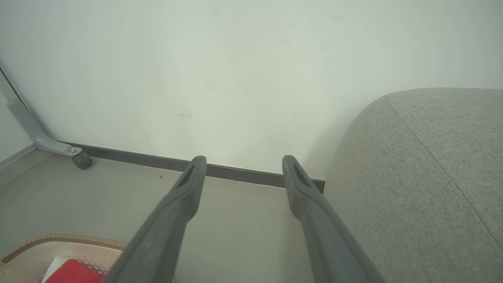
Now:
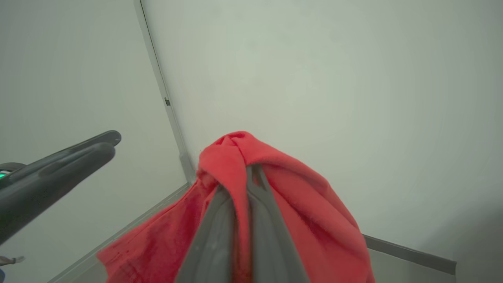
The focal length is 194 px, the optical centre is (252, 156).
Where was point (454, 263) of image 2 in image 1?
[323, 180]
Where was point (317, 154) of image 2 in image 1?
[171, 62]
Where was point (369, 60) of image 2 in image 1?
out of view
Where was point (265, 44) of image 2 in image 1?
out of view
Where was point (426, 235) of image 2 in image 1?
[296, 154]
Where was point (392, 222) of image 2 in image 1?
[264, 145]
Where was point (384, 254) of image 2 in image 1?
[263, 182]
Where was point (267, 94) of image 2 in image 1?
out of view
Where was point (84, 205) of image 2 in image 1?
out of view
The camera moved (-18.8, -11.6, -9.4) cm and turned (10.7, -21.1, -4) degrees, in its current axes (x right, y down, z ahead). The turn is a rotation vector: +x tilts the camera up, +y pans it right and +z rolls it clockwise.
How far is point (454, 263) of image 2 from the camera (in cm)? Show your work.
Match in image 1: (323, 180)
Lens distortion: too large to triangulate
Depth by eye ≈ 47.4 cm
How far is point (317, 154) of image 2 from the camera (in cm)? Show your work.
Match in image 1: (171, 62)
Lens distortion: small
Corrected for the turn = (171, 62) rotated by (-10.7, 21.1, 4) degrees = (254, 106)
Parallax in x = 254 − 317 = -63 px
Pixels from centre = 254 − 252 = 2 px
Depth = (focal length × move right − pixels from centre × move ahead) ÷ parallax = (194 × (-18.8) − 2 × (-9.4)) ÷ (-63) = (-3647.2 − (-18.8)) ÷ (-63) = -3628.4 ÷ (-63) = 57.6 cm
